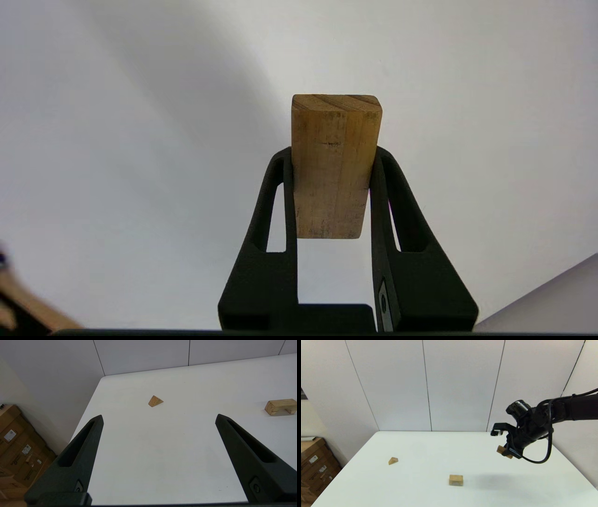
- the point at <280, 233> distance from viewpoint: 32.9 cm.
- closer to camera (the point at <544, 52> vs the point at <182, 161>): The point at <182, 161>.
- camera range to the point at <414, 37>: 28.8 cm.
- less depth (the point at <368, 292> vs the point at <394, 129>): The point at <394, 129>.
